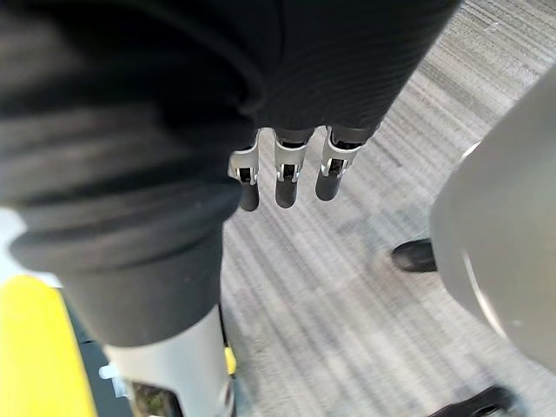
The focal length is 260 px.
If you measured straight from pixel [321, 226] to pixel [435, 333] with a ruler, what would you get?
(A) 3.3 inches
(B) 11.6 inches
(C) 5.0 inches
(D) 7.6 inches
(B) 11.6 inches
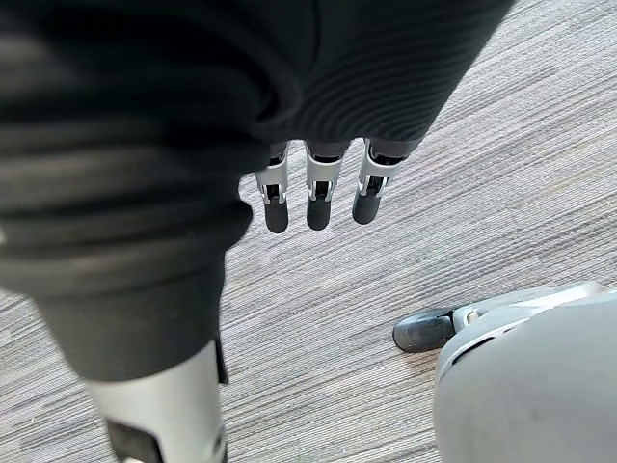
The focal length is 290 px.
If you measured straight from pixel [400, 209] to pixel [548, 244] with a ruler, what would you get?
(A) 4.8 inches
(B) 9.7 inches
(B) 9.7 inches
